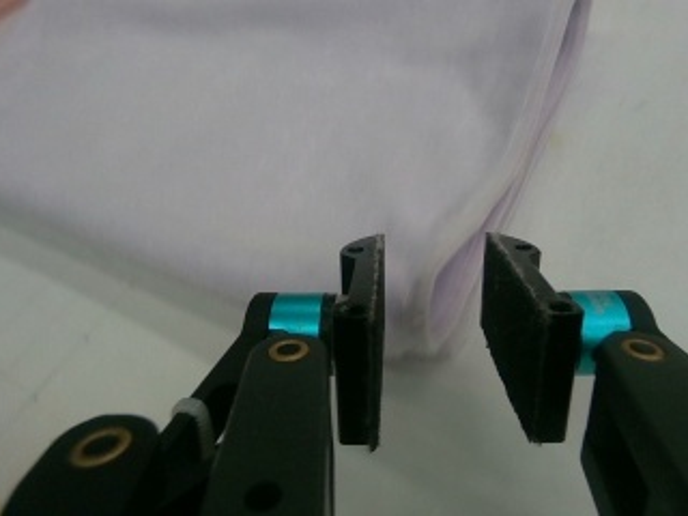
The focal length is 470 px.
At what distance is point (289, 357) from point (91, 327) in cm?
14.3

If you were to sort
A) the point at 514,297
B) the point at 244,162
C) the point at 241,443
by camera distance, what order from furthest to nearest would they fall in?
the point at 244,162 → the point at 514,297 → the point at 241,443

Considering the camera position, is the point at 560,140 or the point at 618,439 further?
the point at 560,140

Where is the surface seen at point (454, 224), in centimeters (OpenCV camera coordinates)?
(3.2, -1.0, 13.3)

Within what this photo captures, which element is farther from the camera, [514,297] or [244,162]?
[244,162]

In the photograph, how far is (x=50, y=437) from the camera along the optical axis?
0.160 meters

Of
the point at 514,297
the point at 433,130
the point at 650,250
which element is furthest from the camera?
the point at 433,130

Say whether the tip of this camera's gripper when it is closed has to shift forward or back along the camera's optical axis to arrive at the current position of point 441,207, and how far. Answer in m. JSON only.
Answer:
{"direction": "forward", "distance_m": 0.030}

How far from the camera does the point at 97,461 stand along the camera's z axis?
0.056 meters

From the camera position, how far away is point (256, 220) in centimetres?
16.9

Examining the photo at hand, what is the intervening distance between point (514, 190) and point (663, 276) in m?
0.055

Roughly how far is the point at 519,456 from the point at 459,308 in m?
0.041

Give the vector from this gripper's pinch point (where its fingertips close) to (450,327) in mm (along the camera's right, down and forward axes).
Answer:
(11, 13, 19)

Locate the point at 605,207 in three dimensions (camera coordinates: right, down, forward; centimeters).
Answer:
(8.8, -1.7, 15.0)

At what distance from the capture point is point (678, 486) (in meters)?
0.046

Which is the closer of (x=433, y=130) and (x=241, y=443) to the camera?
(x=241, y=443)

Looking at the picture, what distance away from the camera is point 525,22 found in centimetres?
16.9

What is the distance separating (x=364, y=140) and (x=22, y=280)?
158 mm

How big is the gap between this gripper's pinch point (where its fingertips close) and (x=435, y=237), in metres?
0.024

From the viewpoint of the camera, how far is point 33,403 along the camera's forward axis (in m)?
0.170

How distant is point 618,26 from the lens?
0.666ft

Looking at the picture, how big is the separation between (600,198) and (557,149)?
0.029 metres

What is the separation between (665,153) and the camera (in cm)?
15.6

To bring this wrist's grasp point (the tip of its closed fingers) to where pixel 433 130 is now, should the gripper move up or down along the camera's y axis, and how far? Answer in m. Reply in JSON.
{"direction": "up", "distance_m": 0.053}

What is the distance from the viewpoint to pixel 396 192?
0.154 metres

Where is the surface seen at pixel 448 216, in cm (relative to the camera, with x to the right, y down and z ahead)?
(3.1, -1.2, 13.7)

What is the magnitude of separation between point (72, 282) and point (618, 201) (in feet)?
0.696
